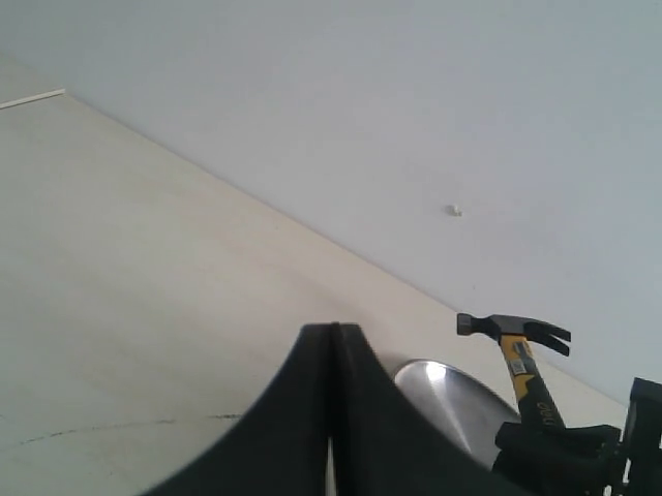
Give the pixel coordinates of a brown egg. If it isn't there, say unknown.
unknown
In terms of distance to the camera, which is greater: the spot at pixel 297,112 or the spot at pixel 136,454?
the spot at pixel 297,112
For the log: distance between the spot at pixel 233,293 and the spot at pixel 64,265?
about 0.148 metres
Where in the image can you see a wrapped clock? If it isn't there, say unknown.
unknown
